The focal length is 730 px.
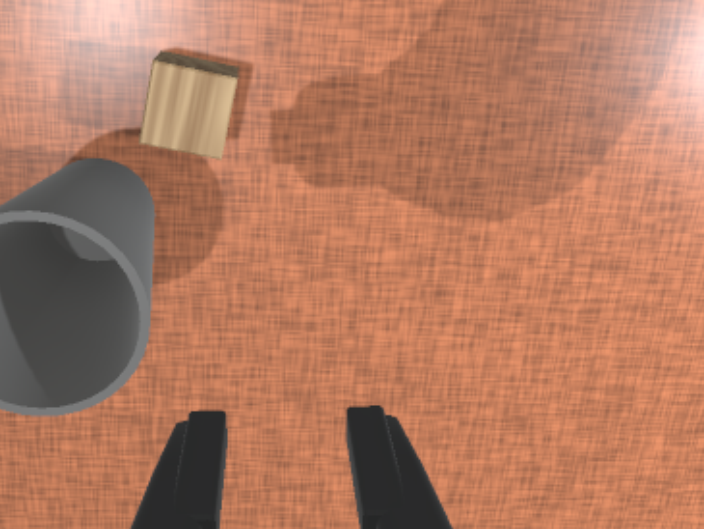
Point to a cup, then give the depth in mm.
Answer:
[47,292], 272 mm

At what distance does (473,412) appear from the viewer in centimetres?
36.3

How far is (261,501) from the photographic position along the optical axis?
0.367 meters

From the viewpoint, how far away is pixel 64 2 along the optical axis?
0.264 m

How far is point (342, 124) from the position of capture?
0.981 ft

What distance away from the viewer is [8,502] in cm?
34.9

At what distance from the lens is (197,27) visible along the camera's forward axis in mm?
275

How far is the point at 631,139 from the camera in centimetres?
31.9

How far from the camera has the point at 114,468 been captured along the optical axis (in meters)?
0.349

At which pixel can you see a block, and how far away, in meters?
[188, 105], 0.256 meters
